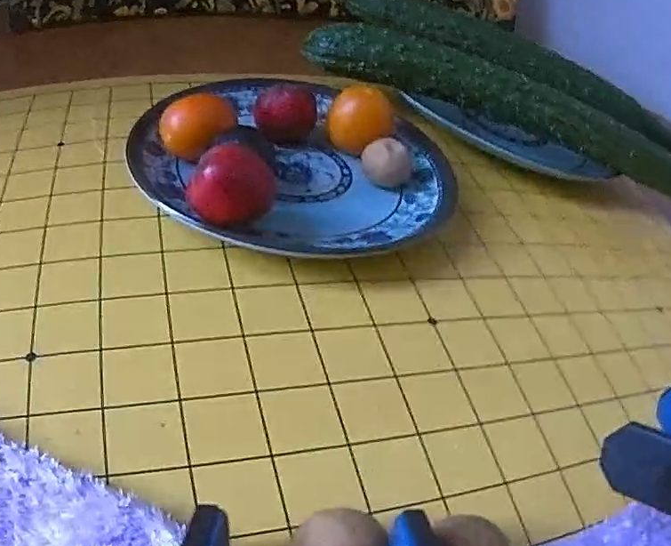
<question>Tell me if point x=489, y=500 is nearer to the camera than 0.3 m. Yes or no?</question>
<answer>yes</answer>
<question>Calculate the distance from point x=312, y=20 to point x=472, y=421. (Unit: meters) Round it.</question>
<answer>0.41 m</answer>
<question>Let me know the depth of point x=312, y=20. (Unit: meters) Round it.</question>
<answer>0.46 m</answer>
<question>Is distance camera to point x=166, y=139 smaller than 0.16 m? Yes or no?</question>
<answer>no</answer>
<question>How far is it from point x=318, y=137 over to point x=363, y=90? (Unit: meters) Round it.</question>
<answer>0.04 m</answer>
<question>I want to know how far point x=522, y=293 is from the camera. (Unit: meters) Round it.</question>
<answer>0.23 m</answer>
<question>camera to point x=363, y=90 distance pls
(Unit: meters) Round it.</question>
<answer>0.25 m</answer>
